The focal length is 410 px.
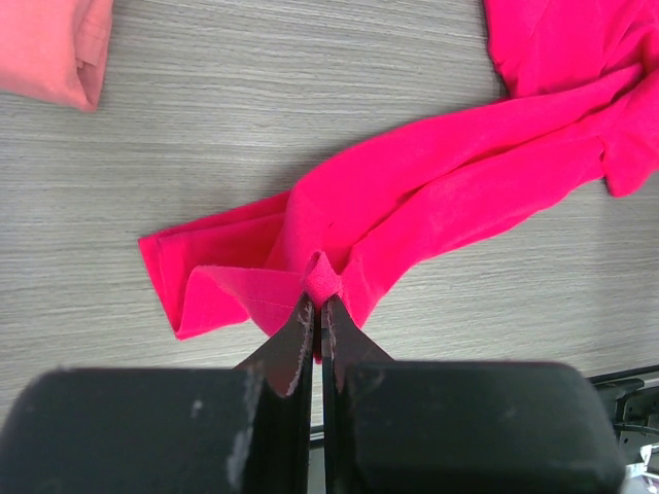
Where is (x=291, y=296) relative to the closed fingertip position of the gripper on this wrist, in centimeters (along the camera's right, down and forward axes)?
(-1.4, 0.3, 2.9)

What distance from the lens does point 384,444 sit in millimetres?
30

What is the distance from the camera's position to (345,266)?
0.306m

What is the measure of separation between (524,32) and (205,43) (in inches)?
10.11

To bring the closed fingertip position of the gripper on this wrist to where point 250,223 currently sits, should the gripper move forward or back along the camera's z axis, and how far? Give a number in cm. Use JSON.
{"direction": "forward", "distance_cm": 14.3}

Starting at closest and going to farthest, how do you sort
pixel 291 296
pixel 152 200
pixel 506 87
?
1. pixel 291 296
2. pixel 152 200
3. pixel 506 87

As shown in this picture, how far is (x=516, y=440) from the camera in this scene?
0.100 feet

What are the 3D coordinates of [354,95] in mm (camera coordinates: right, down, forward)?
(19, -118, 309)

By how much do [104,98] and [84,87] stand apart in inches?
0.76

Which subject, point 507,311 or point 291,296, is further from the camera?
point 507,311

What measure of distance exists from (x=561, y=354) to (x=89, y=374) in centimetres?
48.8

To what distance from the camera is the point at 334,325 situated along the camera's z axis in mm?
105

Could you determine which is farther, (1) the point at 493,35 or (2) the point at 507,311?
(2) the point at 507,311

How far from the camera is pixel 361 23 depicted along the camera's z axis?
0.302 meters

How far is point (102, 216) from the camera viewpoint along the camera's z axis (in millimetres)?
267

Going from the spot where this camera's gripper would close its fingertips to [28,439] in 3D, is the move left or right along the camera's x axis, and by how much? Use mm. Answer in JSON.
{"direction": "left", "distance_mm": 19}

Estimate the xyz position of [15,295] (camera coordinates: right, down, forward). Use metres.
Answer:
(-0.203, 0.030, 0.258)

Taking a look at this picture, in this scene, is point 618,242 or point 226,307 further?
point 618,242

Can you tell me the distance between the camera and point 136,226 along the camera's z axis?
27.5 cm

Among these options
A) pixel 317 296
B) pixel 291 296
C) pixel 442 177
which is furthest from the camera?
pixel 442 177

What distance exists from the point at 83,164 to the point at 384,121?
0.711 ft

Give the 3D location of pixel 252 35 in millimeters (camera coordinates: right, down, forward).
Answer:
(-54, -149, 279)

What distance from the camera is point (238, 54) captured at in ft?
0.912

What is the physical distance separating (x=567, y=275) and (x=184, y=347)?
0.373 metres

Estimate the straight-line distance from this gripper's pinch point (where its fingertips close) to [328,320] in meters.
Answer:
0.039

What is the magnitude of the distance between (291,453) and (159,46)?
0.921ft

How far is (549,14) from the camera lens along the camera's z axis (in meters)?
0.344
